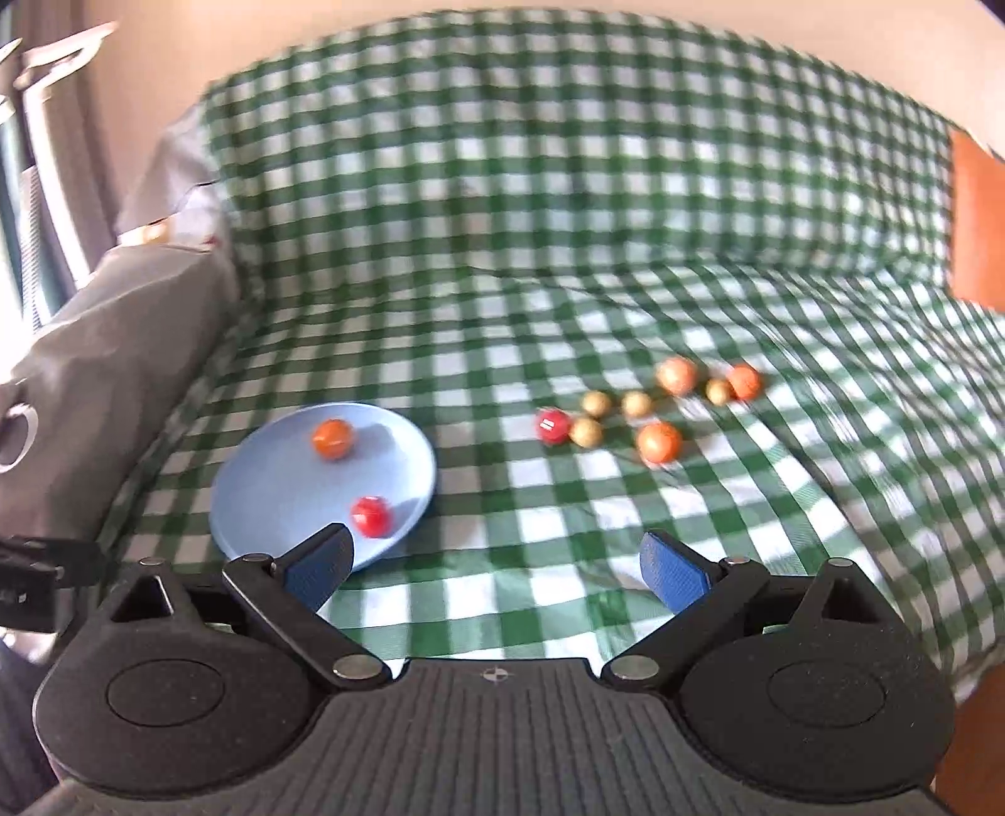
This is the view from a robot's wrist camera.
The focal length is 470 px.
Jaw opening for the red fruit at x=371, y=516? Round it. Roughly 3 cm.
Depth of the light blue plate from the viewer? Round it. Roughly 38 cm.
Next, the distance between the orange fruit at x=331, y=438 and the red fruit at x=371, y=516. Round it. Roughly 10 cm.
